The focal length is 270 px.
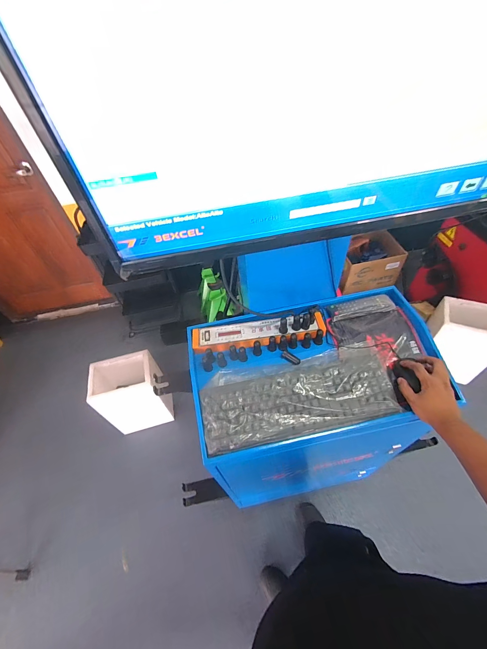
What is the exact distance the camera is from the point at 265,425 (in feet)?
2.000

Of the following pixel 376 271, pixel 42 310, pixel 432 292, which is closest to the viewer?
pixel 432 292

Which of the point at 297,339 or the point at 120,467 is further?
the point at 120,467

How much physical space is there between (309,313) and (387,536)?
1186 mm

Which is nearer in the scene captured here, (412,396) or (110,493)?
(412,396)

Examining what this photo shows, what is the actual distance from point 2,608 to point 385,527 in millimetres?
1698

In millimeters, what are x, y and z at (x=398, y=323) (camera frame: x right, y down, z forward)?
(415, -3, 732)

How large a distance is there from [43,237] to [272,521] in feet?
7.402

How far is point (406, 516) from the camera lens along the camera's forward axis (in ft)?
3.941

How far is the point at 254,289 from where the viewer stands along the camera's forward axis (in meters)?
0.749

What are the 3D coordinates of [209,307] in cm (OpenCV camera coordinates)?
(-24.0, -12.1, 192.0)

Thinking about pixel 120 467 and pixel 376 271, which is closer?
pixel 120 467

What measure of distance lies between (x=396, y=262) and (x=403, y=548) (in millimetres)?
1642

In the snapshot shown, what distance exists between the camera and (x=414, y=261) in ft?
5.914

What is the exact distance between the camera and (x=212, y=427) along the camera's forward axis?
607mm

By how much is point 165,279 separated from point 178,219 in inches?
61.51

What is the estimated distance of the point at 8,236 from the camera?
1855 mm

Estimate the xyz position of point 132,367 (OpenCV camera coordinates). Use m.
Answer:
(-0.591, 0.228, 1.451)

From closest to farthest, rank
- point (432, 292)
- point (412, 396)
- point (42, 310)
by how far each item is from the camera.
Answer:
point (412, 396)
point (432, 292)
point (42, 310)

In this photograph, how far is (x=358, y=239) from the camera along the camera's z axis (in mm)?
2120

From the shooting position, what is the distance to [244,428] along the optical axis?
1.985 feet

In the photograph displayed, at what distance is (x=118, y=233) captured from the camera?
0.426m

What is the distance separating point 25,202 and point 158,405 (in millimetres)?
1558
